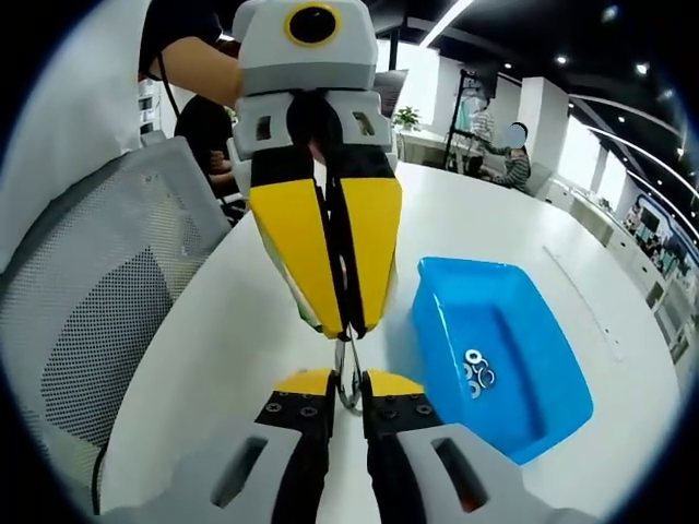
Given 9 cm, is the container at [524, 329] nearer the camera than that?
No.
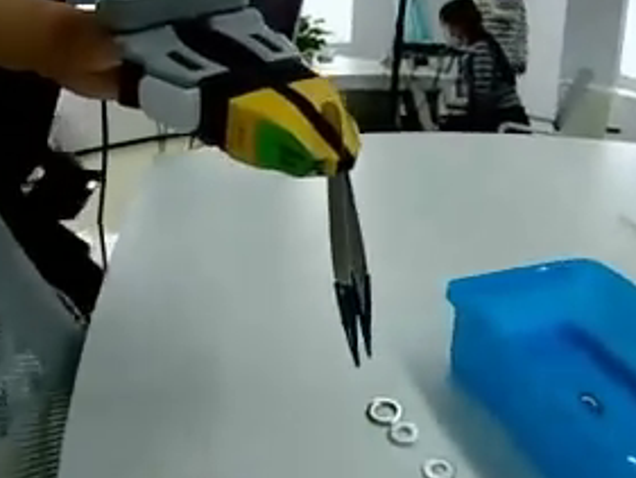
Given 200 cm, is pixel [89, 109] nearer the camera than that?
No.
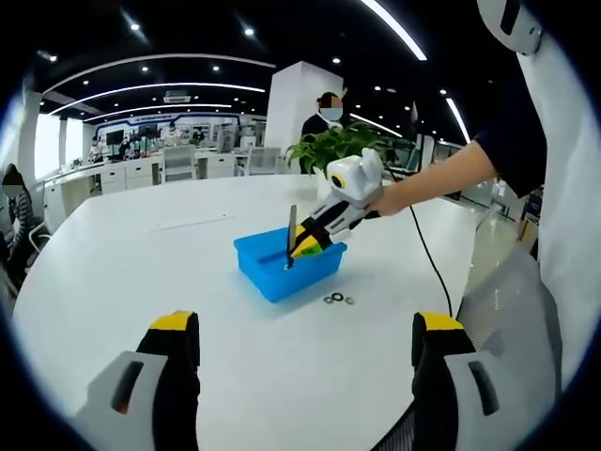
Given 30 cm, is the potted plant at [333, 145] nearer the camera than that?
No.
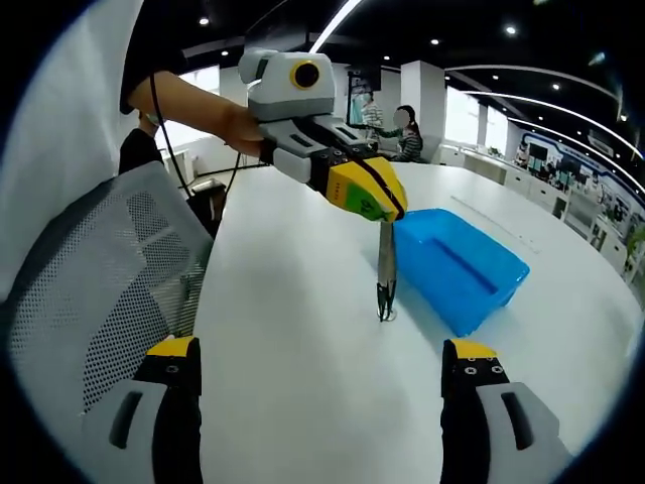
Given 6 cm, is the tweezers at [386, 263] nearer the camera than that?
No.
